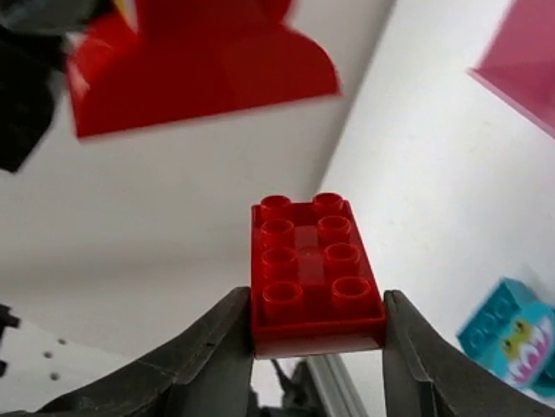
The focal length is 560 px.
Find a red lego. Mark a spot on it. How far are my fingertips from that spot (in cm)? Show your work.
Where the fingertips would meet: at (318, 300), depth ≈ 14.9 cm
Red lego: at (314, 283), depth ≈ 14.0 cm
Ahead = object depth - fingertip depth = 14.0 - 14.9 = -0.9 cm
Right of the fingertips ≈ -0.1 cm
Down from the fingertips ≈ -0.5 cm
Straight-line distance = sqrt(ahead^2 + right^2 + down^2) = sqrt((-0.9)^2 + (-0.1)^2 + (-0.5)^2) = 1.0 cm
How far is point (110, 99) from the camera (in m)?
0.117
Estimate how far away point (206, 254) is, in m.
0.815
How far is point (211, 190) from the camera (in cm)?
77.3
